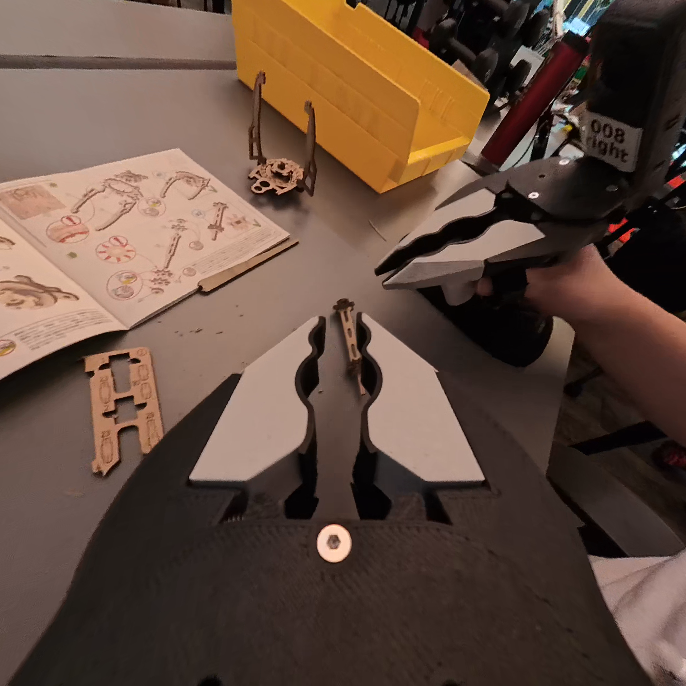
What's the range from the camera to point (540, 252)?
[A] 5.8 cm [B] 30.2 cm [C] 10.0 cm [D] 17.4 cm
[D] 17.4 cm
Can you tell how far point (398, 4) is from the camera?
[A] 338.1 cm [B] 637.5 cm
[A] 338.1 cm
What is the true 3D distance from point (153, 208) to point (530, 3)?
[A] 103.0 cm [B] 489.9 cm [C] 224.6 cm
[A] 103.0 cm
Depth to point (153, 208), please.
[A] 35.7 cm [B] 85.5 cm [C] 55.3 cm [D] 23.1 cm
[D] 23.1 cm
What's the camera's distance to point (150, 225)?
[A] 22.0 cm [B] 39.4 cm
[A] 22.0 cm
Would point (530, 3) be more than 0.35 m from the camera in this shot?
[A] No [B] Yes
[B] Yes
